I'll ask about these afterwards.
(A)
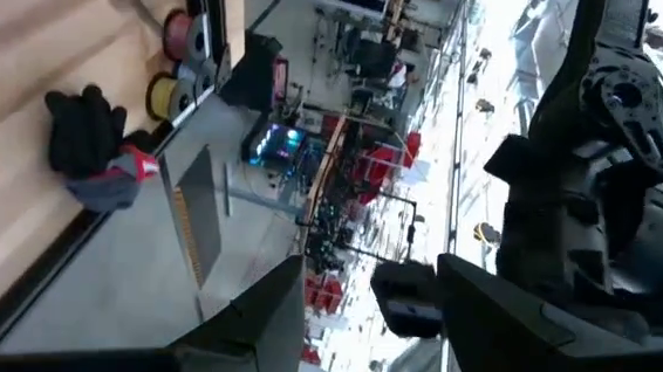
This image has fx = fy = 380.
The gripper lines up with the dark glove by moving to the left.
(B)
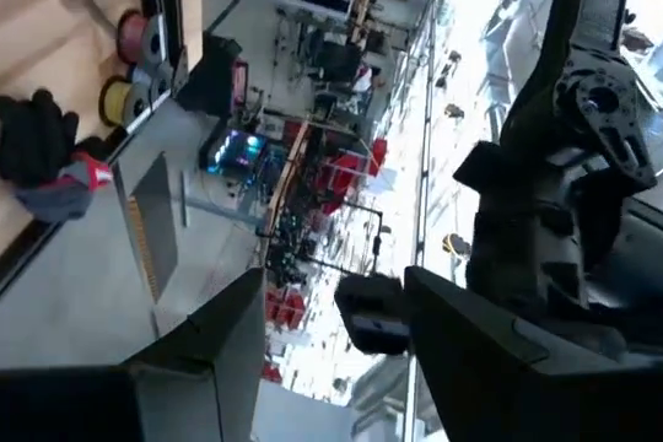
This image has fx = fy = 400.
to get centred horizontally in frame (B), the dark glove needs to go right.
